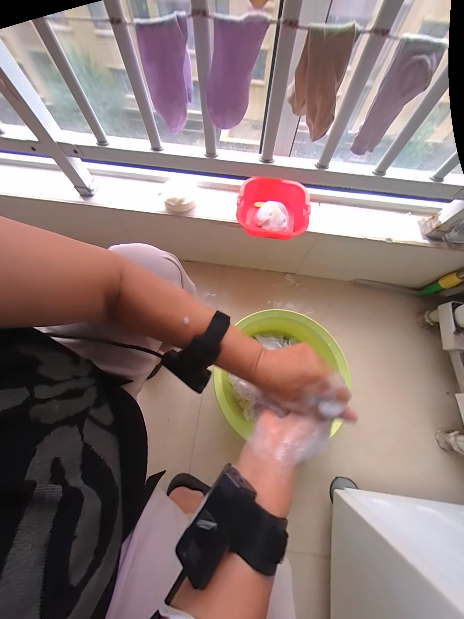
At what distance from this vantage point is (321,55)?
0.928ft

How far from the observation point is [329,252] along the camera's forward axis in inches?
25.05

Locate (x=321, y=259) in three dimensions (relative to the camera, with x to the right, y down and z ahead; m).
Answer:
(0.298, -0.168, 0.672)

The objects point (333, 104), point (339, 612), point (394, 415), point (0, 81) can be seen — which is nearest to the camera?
point (333, 104)

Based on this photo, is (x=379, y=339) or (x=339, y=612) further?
(x=379, y=339)

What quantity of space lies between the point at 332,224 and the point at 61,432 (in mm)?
771

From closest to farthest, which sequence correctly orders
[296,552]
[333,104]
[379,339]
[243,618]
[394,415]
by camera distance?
[243,618] → [333,104] → [296,552] → [394,415] → [379,339]

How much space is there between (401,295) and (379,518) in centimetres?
67.5

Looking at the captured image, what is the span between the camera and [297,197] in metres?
0.56

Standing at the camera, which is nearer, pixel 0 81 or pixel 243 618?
pixel 243 618

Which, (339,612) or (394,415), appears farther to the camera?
(394,415)

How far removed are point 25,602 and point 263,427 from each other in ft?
0.65

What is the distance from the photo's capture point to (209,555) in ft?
0.48

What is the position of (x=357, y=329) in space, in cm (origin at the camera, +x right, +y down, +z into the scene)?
(45.1, 7.3, 72.3)

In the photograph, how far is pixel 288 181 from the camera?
0.55 meters

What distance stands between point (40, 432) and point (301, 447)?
23.2 cm

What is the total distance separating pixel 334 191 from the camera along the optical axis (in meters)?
0.59

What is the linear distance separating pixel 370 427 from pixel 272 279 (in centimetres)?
56.3

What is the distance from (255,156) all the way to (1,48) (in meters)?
0.46

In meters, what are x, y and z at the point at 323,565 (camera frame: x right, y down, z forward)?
(0.220, 0.616, 0.483)

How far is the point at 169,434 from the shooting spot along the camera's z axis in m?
0.57

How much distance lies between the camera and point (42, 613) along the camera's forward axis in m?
0.12

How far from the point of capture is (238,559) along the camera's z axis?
0.531 feet
